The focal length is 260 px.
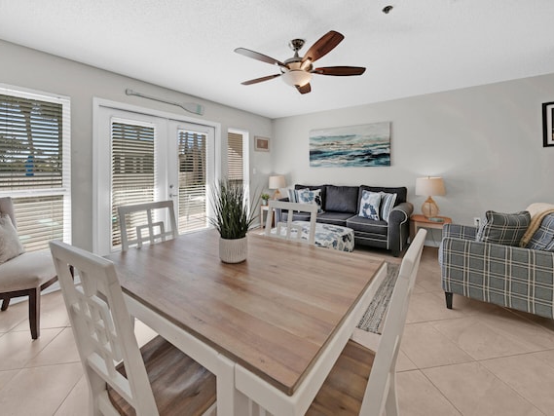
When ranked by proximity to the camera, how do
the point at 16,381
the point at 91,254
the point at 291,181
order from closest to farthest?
the point at 91,254 → the point at 16,381 → the point at 291,181

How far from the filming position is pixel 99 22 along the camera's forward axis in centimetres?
208

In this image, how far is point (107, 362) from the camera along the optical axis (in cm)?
77

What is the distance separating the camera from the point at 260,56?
82.6 inches

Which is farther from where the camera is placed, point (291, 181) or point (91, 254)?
point (291, 181)

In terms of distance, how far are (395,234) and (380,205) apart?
0.64 meters

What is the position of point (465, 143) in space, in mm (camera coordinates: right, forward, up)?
(2778, 3928, 946)

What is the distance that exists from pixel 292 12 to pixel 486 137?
3412 millimetres

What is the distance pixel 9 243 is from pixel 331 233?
3.08m

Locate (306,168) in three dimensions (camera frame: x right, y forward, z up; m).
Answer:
(0.59, 5.37, 0.82)

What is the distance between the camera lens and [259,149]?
5.39 meters

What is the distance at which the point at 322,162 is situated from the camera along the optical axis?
5131 millimetres

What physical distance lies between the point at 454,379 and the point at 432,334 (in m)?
0.44

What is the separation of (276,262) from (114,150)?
9.38ft

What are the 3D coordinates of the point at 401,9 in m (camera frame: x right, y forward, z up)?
(0.94, 2.01, 1.51)

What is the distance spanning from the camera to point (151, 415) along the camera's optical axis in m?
0.71

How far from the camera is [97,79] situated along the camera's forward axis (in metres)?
2.91

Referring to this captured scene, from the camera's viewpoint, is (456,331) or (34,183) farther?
(34,183)

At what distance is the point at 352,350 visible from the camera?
1069mm

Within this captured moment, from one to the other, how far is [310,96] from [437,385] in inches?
152

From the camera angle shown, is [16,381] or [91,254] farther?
[16,381]

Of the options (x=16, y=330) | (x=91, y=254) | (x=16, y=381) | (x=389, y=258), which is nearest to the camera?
(x=91, y=254)

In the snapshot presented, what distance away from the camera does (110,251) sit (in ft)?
10.2
